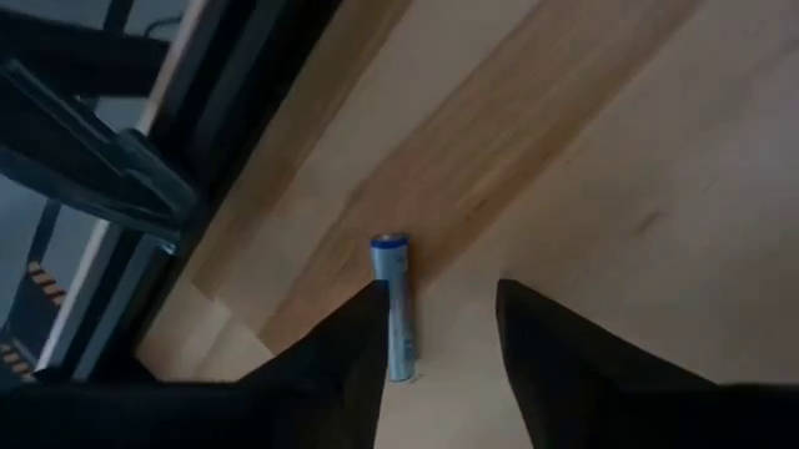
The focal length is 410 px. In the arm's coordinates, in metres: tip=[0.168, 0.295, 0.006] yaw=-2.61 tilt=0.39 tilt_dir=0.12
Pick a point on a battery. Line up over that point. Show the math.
Battery: pixel (390, 243)
Where the gripper would land: (443, 293)
Gap right in the image ≈ -0.014 m
Gap up in the image ≈ 0.014 m
Image right, in the arm's axes = (cos(yaw), sin(yaw)) = (cos(-2.61), sin(-2.61)) = (-0.862, -0.507)
Image up, in the arm's axes = (-sin(yaw), cos(yaw)) = (0.507, -0.862)
Move = gap right × image right + gap up × image up = -0.014 × (-0.862, -0.507) + 0.014 × (0.507, -0.862) = (0.019, -0.005) m
New position = tip + move = (0.168, 0.295) + (0.019, -0.005) = (0.187, 0.290) m
Length of the move = √(0.019² + (-0.005)²) = 0.01965 m
Already lined up (within 0.02 m)? 0.01965 < 0.02, so yes
